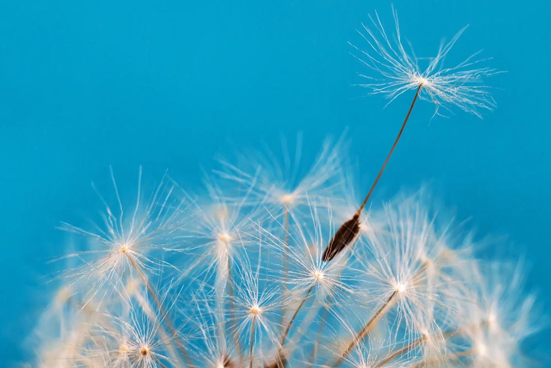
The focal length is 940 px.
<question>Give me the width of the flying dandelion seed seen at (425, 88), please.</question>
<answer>0.9 cm</answer>
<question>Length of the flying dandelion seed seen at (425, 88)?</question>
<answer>1.7 cm</answer>
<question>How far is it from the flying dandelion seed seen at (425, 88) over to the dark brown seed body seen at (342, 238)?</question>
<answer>1.1 cm</answer>
